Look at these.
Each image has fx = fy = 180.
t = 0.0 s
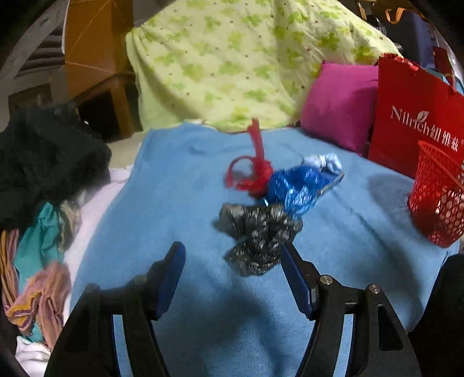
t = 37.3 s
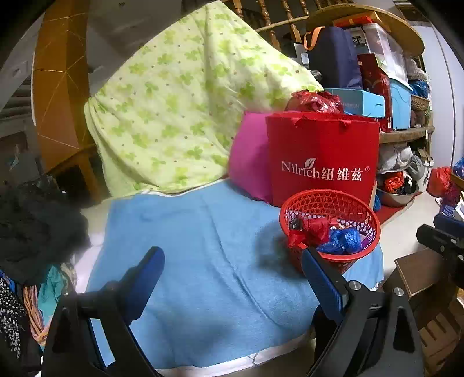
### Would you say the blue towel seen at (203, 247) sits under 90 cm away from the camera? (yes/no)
yes

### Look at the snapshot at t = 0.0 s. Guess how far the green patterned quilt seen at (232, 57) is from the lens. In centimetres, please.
77.5

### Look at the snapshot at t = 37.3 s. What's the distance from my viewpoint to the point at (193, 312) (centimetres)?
34.1

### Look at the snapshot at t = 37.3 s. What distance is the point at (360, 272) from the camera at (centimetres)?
34.6

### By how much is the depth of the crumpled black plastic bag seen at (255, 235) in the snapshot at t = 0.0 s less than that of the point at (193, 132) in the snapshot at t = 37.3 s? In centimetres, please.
89.8

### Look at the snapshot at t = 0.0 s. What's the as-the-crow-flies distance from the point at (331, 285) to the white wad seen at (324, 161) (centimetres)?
27.0

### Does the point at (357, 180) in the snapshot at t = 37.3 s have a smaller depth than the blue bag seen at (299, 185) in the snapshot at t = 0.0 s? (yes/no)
no

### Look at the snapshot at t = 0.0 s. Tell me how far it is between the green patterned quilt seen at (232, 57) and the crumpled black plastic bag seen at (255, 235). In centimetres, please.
101.3

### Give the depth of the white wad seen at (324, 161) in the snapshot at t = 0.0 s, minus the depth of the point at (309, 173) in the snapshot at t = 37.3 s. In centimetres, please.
-19.4

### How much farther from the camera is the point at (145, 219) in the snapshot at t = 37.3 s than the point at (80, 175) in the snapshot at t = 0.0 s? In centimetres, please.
35.4

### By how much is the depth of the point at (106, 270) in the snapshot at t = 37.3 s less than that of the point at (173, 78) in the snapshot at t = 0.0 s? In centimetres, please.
26.3

